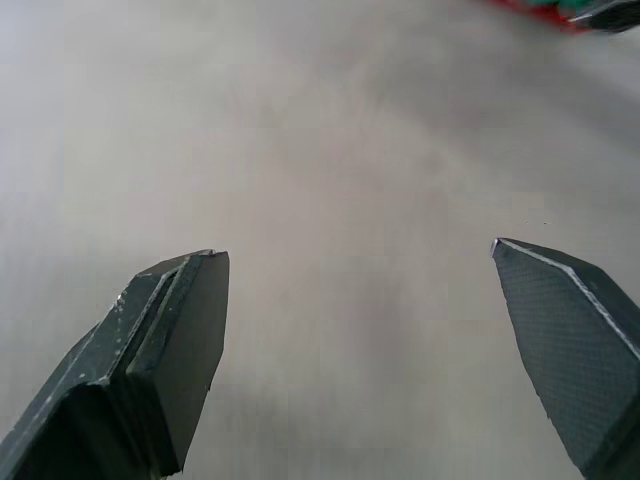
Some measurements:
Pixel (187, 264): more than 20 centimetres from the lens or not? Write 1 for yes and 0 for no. 0
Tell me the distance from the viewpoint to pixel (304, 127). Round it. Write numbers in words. Nineteen centimetres.
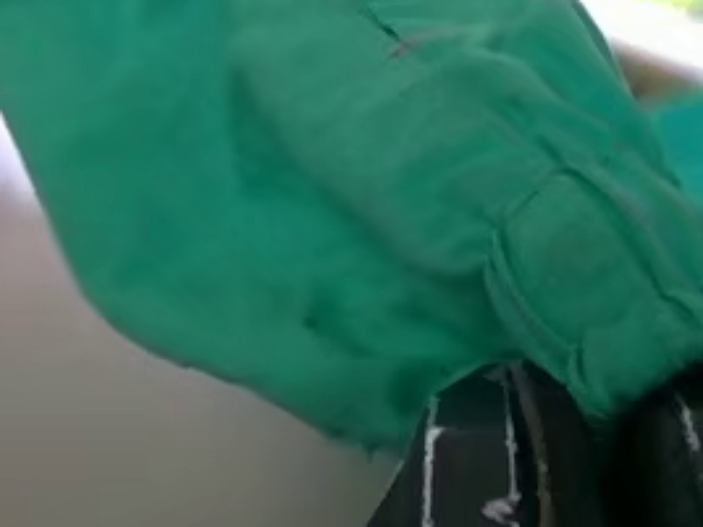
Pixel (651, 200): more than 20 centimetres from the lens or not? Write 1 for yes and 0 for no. 0
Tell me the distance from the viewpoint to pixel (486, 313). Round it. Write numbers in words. Ten centimetres.
